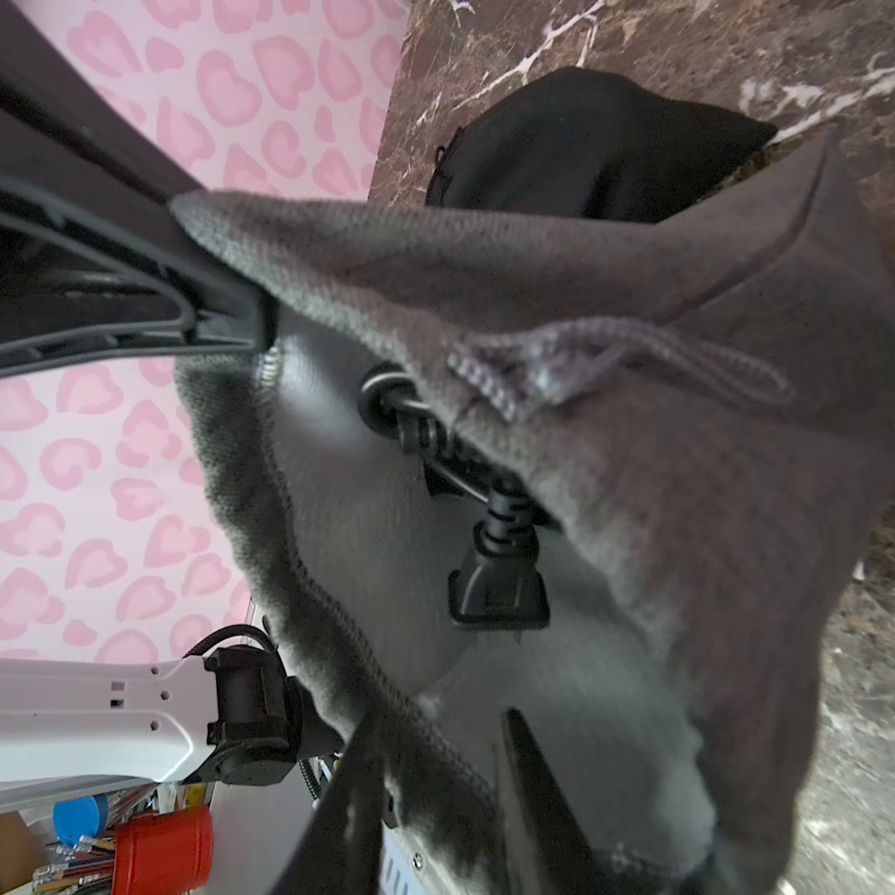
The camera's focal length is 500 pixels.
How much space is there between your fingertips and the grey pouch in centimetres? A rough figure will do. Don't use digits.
Seven centimetres

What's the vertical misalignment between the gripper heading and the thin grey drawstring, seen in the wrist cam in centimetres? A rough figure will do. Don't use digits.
Seven centimetres up

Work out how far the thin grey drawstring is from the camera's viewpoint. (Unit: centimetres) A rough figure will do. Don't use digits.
Seven centimetres

